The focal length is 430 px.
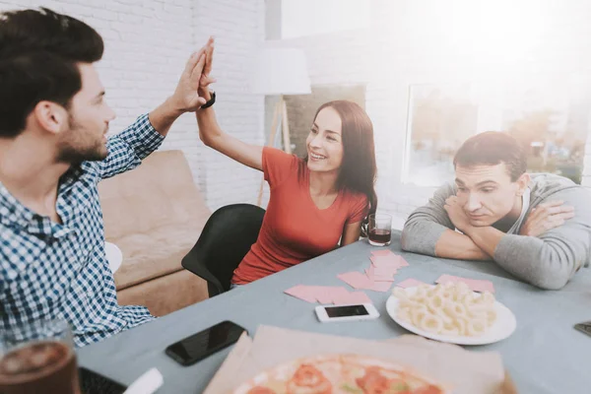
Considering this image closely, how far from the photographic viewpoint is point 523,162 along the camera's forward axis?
1.50m

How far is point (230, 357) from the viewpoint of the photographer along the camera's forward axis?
80cm

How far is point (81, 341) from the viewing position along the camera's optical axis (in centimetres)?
113

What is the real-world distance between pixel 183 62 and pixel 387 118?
6.20 feet

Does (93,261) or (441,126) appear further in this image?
(441,126)

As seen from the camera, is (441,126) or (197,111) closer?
(197,111)

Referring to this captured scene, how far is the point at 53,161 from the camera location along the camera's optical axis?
110cm

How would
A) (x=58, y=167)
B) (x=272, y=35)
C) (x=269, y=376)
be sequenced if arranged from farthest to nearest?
(x=272, y=35) → (x=58, y=167) → (x=269, y=376)

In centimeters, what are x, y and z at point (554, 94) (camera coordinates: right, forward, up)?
(171, 284, 68)

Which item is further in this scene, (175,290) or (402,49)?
(402,49)

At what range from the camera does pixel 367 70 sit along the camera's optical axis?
360 centimetres

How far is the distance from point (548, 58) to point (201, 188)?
9.93 ft

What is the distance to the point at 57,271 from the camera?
106 cm

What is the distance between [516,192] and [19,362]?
1.49 metres

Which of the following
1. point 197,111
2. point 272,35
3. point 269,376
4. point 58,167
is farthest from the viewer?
point 272,35

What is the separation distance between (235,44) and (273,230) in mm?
2999

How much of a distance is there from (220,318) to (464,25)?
2.88 m

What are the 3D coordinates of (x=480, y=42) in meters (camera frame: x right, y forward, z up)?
(1.29, 3.01, 1.08)

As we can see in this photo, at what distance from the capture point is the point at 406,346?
0.84 meters

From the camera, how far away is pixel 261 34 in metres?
4.38

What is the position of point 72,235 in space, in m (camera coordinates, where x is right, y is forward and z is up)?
(-0.58, 1.12, -0.10)

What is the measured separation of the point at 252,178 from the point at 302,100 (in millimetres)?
999

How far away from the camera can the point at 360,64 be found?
11.9 ft
